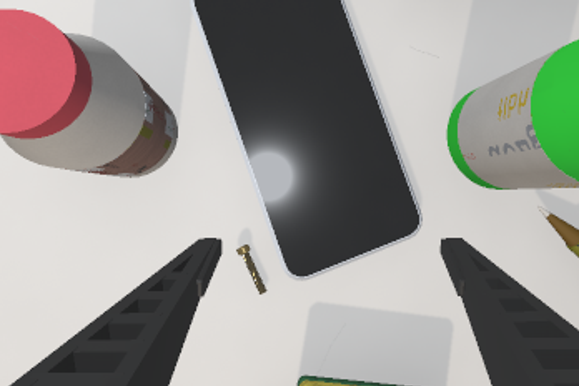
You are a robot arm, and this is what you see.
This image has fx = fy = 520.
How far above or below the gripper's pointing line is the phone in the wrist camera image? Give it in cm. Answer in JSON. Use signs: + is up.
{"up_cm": 1.3}
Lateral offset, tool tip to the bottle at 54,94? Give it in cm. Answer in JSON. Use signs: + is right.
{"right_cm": -6.6}
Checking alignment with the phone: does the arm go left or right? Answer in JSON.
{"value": "left"}
